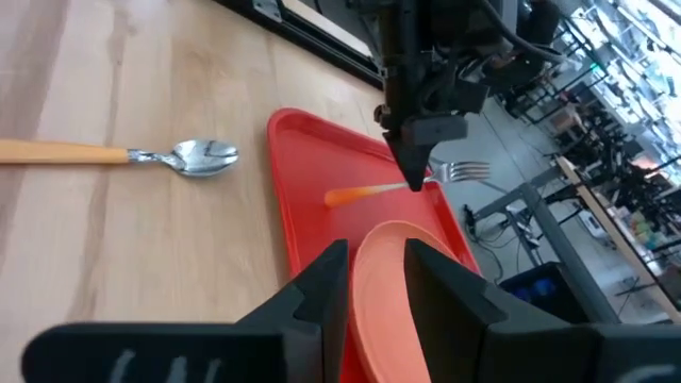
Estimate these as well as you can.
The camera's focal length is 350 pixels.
**Question:** Which way, right or left, should you tell someone standing behind the camera and facing the same way to turn so the yellow handle @ (19, 152) is straight ahead? Answer in JSON.
**Answer:** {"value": "left"}

**Question:** Hit the spoon @ (202, 157) sideways toward the farthest side edge of the frame. Which way is that, right or left? Answer in JSON.
**Answer:** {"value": "right"}

**Question:** Pulling the spoon @ (202, 157) toward the side edge of the photo it's farthest from: right or left? Answer in JSON.
**Answer:** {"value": "right"}

**Question:** Once the image is turned upside down by a half-turn rotation, is the fork @ (351, 196) on the left or right of the yellow handle @ (19, 152)? Answer in JSON.
**Answer:** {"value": "left"}

